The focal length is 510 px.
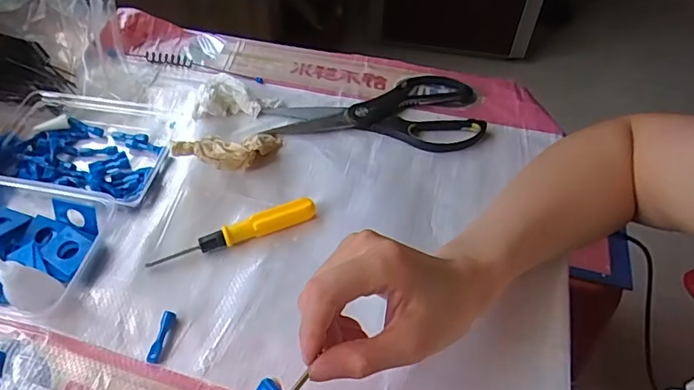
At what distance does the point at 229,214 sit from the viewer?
0.45m

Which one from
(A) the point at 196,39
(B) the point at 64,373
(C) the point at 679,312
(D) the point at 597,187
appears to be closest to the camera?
(B) the point at 64,373

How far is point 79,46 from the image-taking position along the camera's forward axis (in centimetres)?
54.0

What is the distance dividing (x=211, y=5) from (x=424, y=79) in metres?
1.39

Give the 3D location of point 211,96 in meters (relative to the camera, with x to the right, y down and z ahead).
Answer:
(-0.139, -0.101, 0.507)

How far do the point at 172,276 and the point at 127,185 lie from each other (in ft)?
0.37

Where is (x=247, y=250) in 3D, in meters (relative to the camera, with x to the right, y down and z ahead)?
(-0.084, 0.046, 0.420)

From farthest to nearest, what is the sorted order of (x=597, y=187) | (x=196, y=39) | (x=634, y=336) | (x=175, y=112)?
(x=634, y=336), (x=196, y=39), (x=175, y=112), (x=597, y=187)

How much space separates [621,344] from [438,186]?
476 mm

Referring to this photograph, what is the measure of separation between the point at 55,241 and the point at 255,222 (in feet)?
0.54

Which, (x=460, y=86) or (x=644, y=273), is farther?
(x=644, y=273)

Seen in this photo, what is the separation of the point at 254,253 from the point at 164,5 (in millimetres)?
1518

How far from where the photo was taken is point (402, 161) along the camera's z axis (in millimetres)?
496

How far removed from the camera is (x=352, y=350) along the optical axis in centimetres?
27.5

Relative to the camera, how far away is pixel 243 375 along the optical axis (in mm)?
354

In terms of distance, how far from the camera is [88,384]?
34.4 centimetres

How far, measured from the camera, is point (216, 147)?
0.45m

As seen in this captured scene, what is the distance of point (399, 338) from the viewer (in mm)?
285

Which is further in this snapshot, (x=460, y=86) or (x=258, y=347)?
(x=460, y=86)

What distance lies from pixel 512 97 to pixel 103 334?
461 millimetres

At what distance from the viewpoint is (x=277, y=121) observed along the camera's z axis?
20.53 inches

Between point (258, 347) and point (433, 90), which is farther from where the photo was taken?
point (433, 90)

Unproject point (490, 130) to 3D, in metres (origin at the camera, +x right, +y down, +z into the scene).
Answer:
(0.144, -0.067, 0.532)
